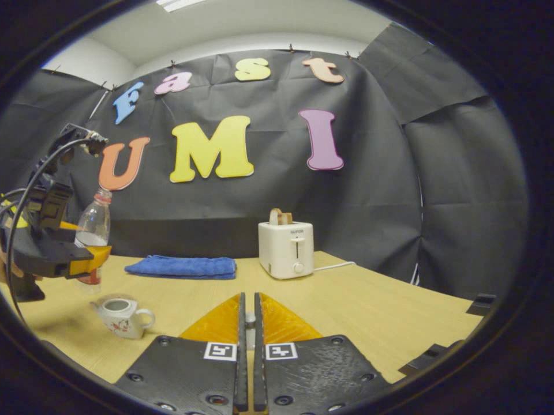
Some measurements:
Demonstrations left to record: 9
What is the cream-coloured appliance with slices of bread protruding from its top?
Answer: A toaster.
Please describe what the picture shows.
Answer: A wide-angle view shows a gripper over a light wooden table with several household objects on it, in front of a black backdrop bearing colourful letters, with another robotic device at the left.
Using depth, how far is the teapot @ [123, 315] from the toaster @ [286, 248]?
Answer: around 405 millimeters
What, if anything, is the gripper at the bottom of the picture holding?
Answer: The gripper does not appear to be holding any object.
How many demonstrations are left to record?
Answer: 9 demonstrations.
